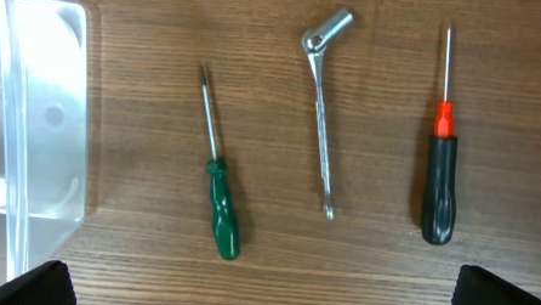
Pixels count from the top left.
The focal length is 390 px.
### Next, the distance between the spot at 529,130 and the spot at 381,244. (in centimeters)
About 12.9 cm

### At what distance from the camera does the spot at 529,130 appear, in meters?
About 0.270 m

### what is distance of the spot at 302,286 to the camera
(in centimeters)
About 30.2 cm

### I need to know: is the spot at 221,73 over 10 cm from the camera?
Yes

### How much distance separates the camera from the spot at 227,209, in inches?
About 10.9 in

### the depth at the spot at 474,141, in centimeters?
About 27.3 cm

